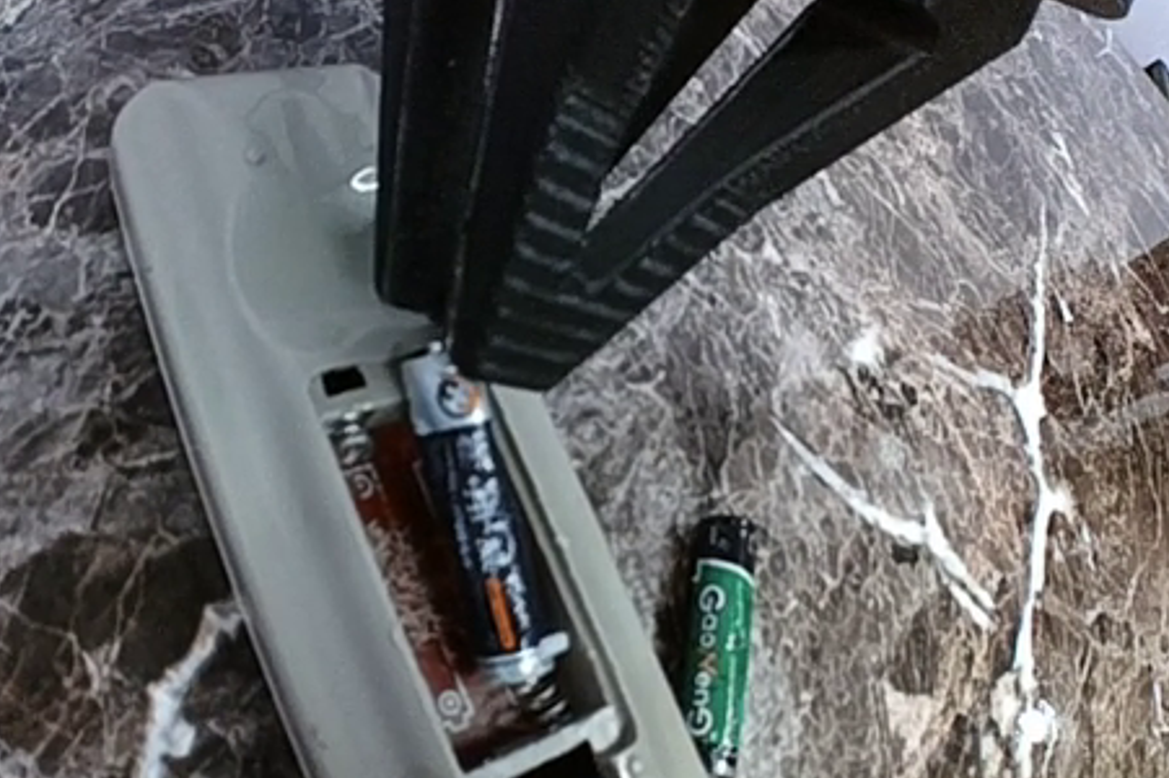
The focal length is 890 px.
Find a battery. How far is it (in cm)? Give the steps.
Position in the image: (517, 644)
Opposite edges: (422, 354), (533, 686)
Apparent size = √((533 - 422)² + (686 - 354)²) = 350 px
Physical size ≈ 4.3 cm
Distance = focal length · physical size / apparent size = 890 · 4.3 / 350 = 10.9 cm
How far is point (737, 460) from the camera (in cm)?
15.6
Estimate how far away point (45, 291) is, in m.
0.12
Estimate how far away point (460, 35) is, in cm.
8.5
